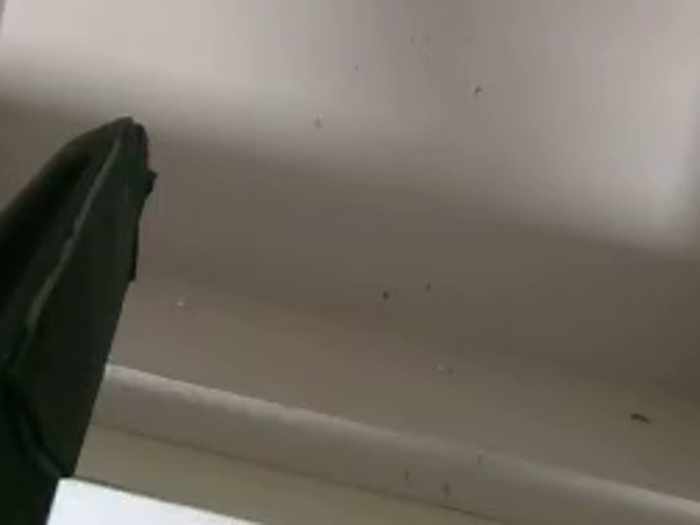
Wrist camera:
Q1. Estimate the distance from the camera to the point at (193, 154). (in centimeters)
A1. 42.0 cm

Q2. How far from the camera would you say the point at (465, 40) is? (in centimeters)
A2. 40.4 cm

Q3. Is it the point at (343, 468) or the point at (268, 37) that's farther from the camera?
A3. the point at (268, 37)

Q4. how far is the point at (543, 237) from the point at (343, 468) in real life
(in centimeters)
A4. 17.8 cm

